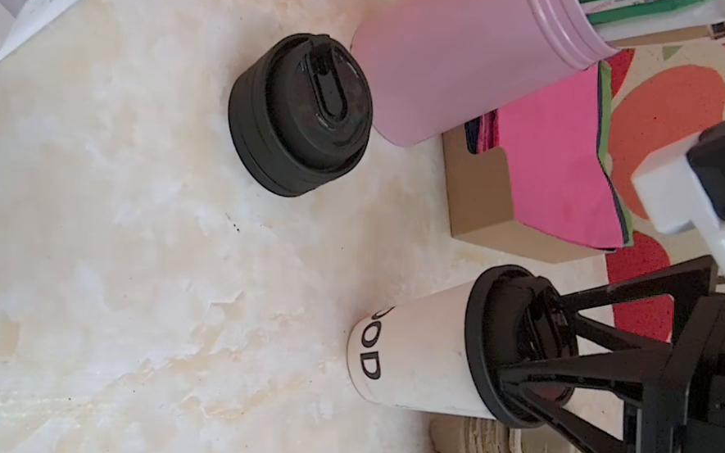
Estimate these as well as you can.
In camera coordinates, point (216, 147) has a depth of 35.0 centimeters.
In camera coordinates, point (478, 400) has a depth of 31.8 centimeters.
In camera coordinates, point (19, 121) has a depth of 25.2 centimeters.
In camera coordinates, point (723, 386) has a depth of 24.8 centimeters.
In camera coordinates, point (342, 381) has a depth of 38.9 centimeters.
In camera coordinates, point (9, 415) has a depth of 21.4 centimeters.
